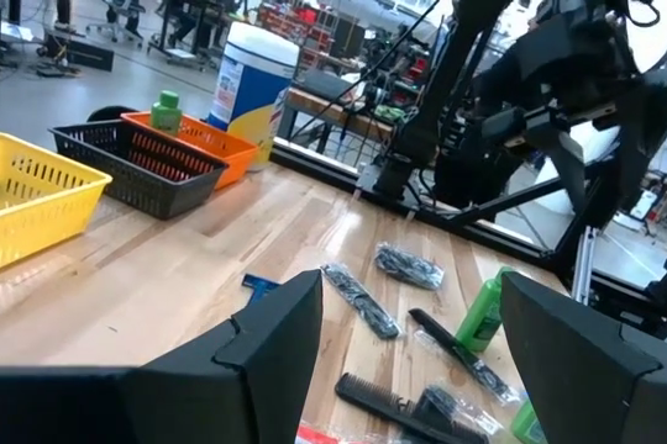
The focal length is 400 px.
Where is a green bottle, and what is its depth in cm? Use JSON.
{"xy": [166, 111], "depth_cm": 52.7}
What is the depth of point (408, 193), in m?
0.80
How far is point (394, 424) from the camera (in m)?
0.30
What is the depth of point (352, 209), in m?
0.69
